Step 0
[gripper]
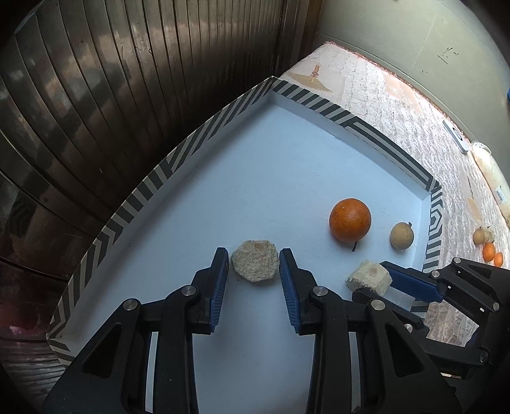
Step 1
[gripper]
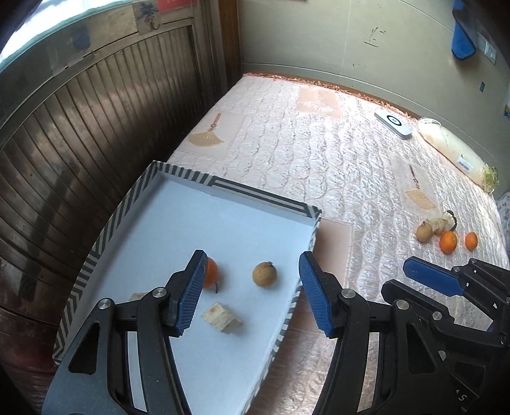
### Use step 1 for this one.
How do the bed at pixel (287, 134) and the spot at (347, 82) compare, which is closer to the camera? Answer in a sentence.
The bed at pixel (287, 134) is nearer the lens.

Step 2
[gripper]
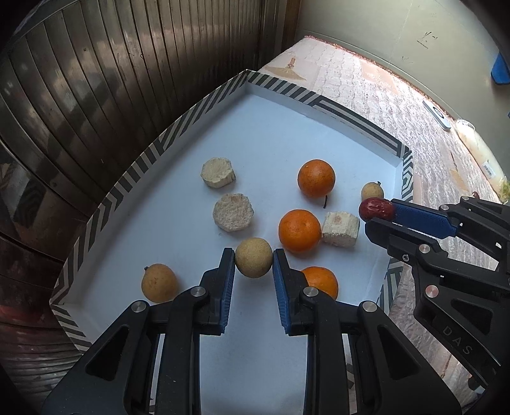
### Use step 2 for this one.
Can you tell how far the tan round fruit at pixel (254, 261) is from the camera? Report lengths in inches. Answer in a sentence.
I'd say 4.4in.

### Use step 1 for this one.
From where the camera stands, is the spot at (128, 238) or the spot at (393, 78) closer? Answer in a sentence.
The spot at (128, 238) is closer to the camera.

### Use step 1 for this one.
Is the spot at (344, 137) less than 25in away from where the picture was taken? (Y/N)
Y.

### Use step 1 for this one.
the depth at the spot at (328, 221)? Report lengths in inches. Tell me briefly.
Estimated at 8.9in.

